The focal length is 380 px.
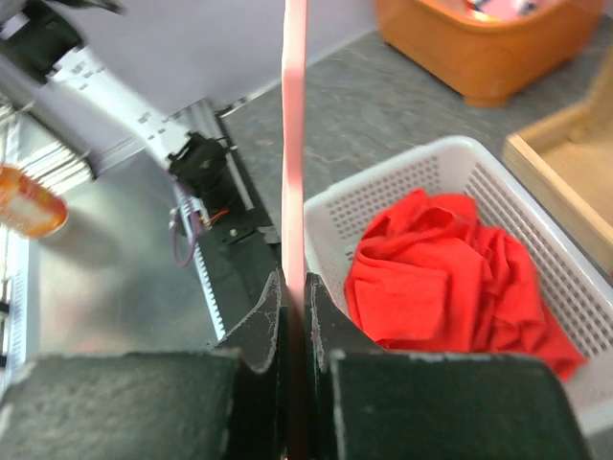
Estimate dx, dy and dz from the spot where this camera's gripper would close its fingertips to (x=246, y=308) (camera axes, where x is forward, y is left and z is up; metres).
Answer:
(0.424, 0.087, -0.097)

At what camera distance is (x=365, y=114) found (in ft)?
2.317

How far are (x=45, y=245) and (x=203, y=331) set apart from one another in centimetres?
45.1

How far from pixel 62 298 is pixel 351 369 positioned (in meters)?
0.808

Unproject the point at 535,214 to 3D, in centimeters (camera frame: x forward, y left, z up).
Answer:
(41.5, -25.8, 1.9)

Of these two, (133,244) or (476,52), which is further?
(133,244)

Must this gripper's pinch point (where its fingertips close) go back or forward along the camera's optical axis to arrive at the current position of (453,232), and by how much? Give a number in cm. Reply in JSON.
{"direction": "forward", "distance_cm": 28.0}

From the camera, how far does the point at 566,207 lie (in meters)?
0.481

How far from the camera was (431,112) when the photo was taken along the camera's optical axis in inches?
26.17

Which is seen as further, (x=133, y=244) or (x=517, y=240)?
(x=133, y=244)

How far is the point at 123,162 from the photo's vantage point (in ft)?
2.759

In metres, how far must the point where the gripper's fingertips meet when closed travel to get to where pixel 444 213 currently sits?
0.338

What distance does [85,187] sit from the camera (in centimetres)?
83.5

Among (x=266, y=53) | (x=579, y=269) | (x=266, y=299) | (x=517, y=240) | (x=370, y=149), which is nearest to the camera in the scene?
(x=266, y=299)

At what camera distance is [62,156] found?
0.882 meters

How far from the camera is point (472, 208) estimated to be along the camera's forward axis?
1.598 ft

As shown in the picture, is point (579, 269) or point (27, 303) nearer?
point (579, 269)

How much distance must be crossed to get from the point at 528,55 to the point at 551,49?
4.9cm

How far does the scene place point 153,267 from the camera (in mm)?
669

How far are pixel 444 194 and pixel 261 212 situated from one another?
305 mm

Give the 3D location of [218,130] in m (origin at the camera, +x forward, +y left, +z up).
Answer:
(0.797, 0.183, 0.213)

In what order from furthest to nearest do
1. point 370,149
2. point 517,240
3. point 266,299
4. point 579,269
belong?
point 370,149
point 517,240
point 579,269
point 266,299

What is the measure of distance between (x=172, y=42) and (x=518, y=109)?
66.2cm

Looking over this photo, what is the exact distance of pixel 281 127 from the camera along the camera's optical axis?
752 mm

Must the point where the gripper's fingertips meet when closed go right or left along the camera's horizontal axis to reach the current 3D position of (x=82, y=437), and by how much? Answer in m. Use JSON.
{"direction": "left", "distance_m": 0.016}

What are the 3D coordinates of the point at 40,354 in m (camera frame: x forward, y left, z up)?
(0.641, 0.458, -0.213)
